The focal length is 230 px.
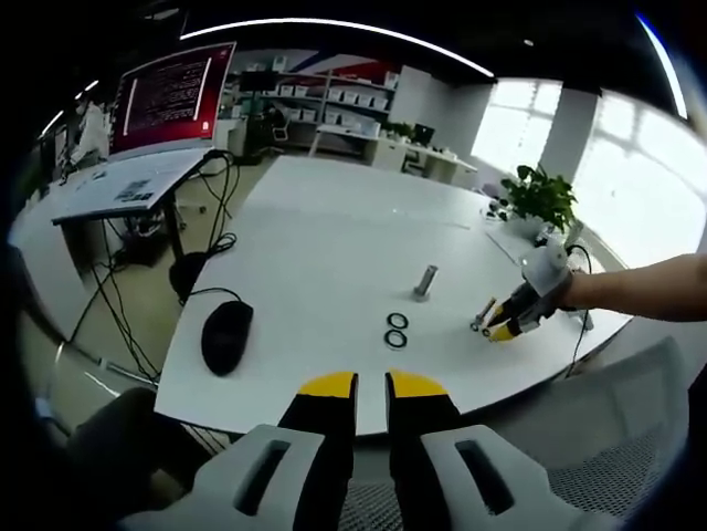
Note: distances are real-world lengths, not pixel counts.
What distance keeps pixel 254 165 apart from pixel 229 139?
700 mm

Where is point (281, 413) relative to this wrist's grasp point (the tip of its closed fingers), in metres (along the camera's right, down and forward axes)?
(-0.093, 0.110, 0.089)

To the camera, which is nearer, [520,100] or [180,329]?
[180,329]

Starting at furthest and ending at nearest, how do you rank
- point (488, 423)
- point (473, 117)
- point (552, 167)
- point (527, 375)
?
point (473, 117)
point (552, 167)
point (527, 375)
point (488, 423)

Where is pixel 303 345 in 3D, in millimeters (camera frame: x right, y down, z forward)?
(-84, 101, 292)

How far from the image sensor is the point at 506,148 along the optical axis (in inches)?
121.28

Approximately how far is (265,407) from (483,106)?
5.456 metres

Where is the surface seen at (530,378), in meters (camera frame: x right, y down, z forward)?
(0.294, 0.196, 0.308)

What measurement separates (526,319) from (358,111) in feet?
18.395

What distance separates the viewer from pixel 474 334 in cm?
37.4

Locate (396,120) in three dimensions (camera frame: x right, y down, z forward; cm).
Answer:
(70.2, -351.5, 468.7)

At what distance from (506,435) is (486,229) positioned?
0.770m

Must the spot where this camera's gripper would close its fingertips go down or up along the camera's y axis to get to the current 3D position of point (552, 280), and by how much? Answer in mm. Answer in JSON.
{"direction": "up", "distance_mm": 35}

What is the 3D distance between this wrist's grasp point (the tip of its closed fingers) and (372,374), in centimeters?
17.9

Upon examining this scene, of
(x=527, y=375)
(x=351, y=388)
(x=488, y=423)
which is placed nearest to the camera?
(x=351, y=388)

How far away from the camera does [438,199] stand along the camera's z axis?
0.960m

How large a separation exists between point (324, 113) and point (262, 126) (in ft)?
5.024

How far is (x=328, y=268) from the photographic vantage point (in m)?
0.432

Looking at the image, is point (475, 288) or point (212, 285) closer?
point (212, 285)

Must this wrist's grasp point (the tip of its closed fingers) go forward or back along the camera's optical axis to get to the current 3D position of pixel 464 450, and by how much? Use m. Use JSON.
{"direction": "back", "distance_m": 0.070}

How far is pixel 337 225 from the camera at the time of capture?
570mm

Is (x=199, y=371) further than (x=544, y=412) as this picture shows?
No

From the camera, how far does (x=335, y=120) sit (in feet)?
14.991

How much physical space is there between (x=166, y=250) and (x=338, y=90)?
15.825 feet

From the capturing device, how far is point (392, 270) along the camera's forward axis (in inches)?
18.42

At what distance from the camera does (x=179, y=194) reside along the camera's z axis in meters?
2.262

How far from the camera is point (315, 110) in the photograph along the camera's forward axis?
171.96 inches
